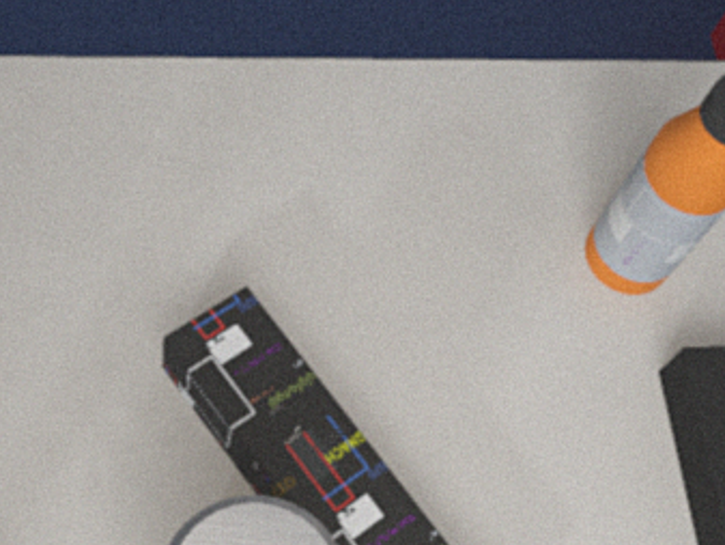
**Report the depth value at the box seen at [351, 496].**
about 0.519 meters

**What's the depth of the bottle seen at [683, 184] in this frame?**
about 0.541 meters

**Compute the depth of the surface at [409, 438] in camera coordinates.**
about 0.574 meters

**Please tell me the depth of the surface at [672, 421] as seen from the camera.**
about 0.596 meters

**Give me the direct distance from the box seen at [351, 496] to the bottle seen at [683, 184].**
about 0.197 meters

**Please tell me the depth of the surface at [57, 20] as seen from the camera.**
about 1.661 meters

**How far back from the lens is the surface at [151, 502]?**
about 0.541 meters

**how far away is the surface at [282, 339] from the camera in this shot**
about 0.546 meters

